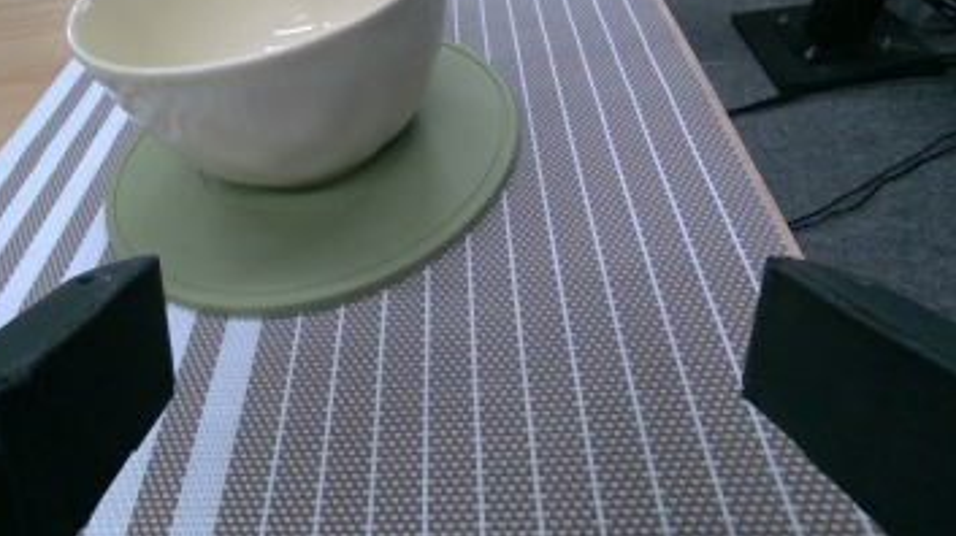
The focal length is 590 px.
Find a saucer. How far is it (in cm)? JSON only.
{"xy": [272, 253], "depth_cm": 19.2}
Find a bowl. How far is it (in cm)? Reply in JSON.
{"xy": [255, 31], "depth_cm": 24.6}
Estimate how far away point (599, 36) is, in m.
0.252
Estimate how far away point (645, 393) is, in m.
0.144
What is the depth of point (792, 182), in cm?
105.1
